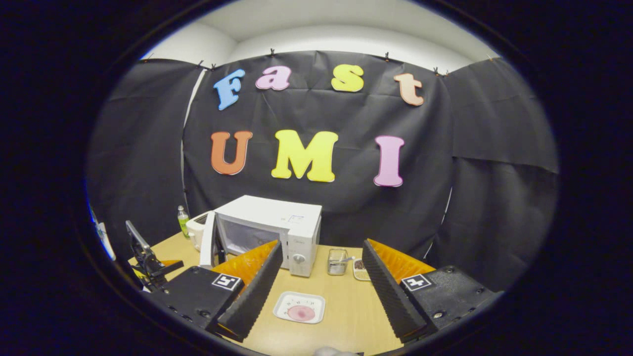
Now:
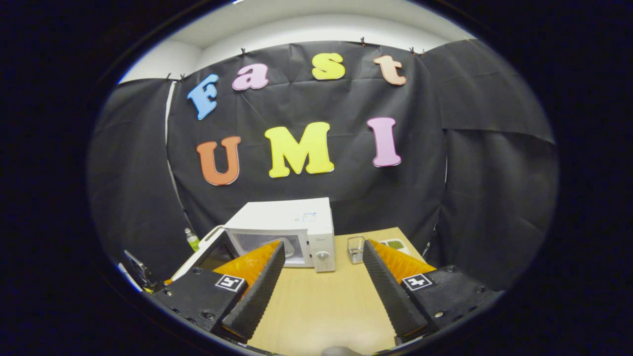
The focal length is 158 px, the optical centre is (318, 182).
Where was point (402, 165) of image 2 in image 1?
[403, 188]
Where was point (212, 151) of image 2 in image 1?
[225, 141]
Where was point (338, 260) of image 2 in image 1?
[315, 267]
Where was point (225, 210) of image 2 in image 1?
[222, 199]
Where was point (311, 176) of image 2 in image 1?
[310, 183]
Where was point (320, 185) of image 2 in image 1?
[317, 193]
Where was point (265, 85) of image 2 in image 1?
[285, 88]
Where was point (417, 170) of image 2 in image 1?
[417, 196]
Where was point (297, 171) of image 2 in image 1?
[299, 175]
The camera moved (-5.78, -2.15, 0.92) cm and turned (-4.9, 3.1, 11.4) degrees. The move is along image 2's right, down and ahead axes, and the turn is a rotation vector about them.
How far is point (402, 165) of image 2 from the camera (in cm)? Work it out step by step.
Match in image 1: (403, 188)
Lens distortion: too large to triangulate
Estimated depth: about 81.6 cm
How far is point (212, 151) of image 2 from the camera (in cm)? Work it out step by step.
Match in image 1: (225, 141)
Lens distortion: too large to triangulate
Estimated depth: about 75.6 cm
